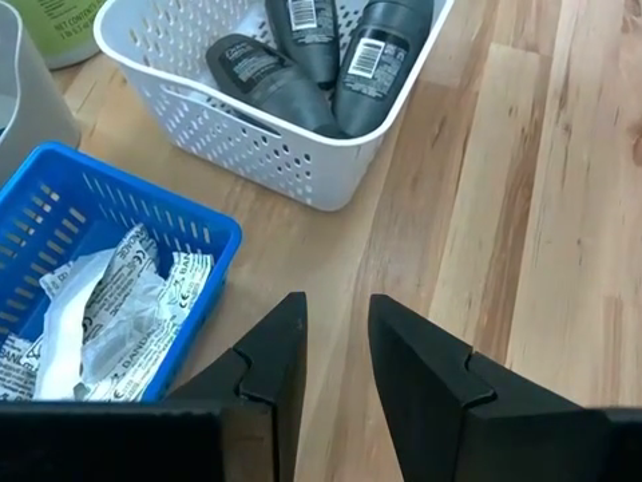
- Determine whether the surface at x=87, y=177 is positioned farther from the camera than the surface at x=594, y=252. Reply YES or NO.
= NO.
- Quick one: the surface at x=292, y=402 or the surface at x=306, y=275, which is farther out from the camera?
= surface at x=306, y=275
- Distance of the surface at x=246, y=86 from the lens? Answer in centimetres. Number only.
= 24.3
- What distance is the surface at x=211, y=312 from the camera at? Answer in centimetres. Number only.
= 23.5
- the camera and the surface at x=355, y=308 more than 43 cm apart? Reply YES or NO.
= NO.
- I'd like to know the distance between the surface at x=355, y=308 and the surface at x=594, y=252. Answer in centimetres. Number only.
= 14.5
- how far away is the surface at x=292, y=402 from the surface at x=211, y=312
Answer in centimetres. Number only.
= 16.9
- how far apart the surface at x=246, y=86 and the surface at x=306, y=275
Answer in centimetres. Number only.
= 11.2
